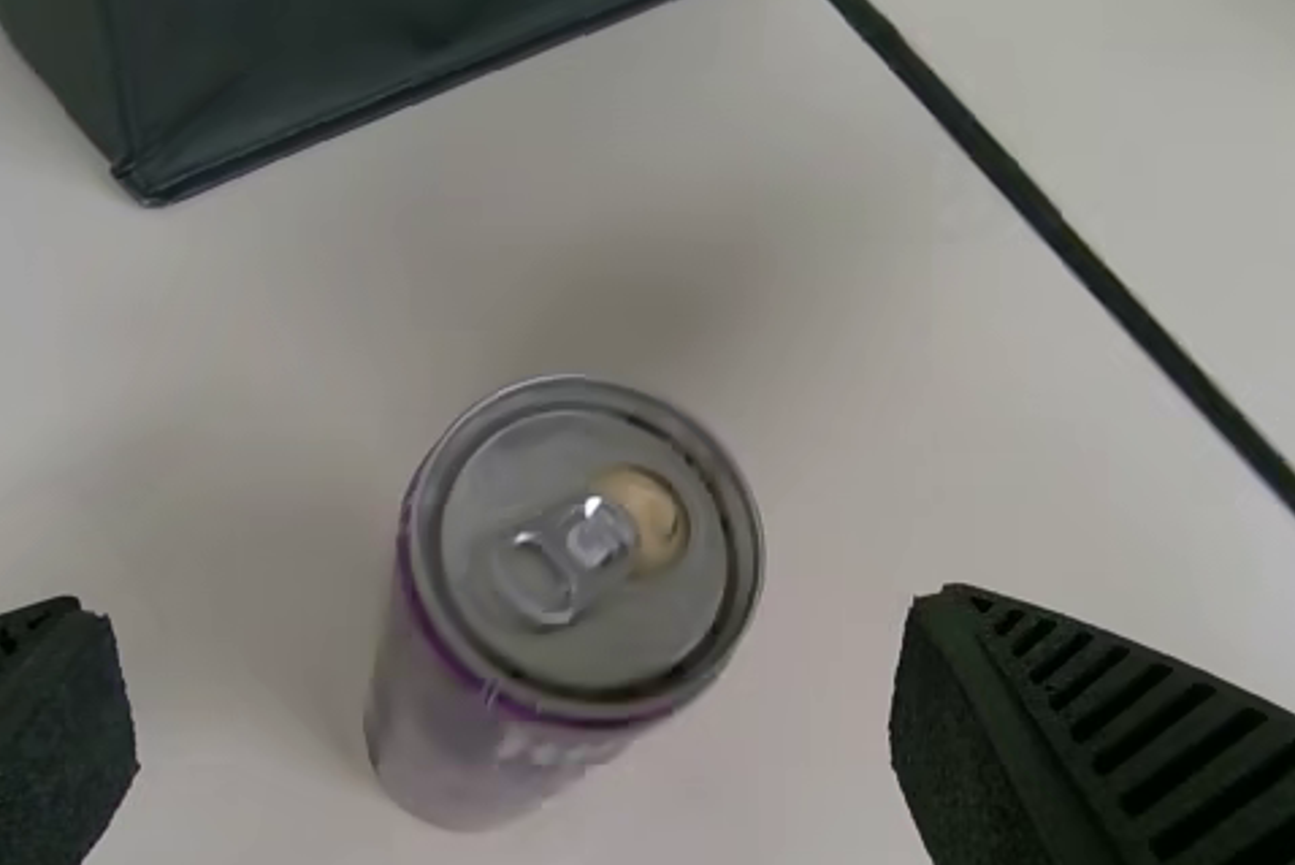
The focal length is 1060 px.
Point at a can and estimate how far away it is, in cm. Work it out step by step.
Pixel: (581, 549)
Opposite edges: (394, 581), (738, 640)
Span in pixels = √((738 − 394)² + (640 − 581)²) = 349 px
Actual span ≈ 5.7 cm
Depth = focal length × actual span / span in pixels = 1060 × 5.7 / 349 = 17.3 cm
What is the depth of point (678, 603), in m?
0.174
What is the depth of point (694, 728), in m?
0.307
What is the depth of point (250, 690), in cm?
28.2
